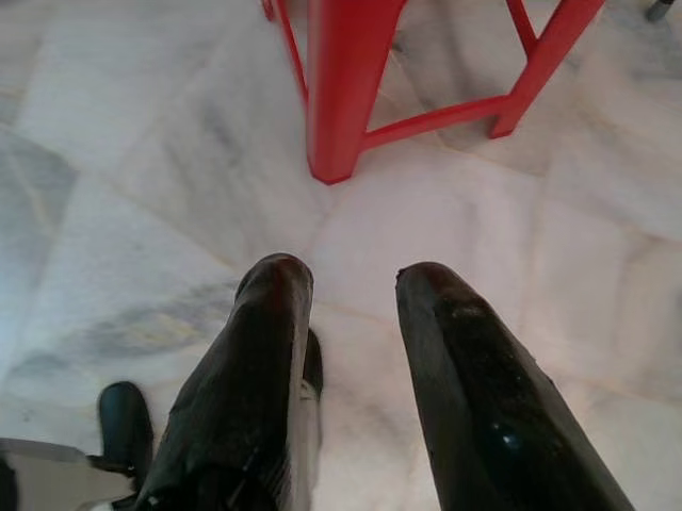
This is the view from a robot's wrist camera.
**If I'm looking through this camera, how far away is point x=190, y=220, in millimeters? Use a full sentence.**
Seen from the camera, point x=190, y=220 lies at a depth of 665 mm.

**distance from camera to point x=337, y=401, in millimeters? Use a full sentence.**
Looking through the camera, point x=337, y=401 is about 635 mm away.

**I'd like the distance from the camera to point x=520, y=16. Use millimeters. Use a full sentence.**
The camera sees point x=520, y=16 at a depth of 573 mm.

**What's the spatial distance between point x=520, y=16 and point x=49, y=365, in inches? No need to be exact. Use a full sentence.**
Measured in 3D, the distance from point x=520, y=16 to point x=49, y=365 is 33 in.

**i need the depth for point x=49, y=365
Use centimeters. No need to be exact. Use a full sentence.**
Looking through the camera, point x=49, y=365 is about 64 cm away.

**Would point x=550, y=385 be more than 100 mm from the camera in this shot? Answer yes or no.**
no

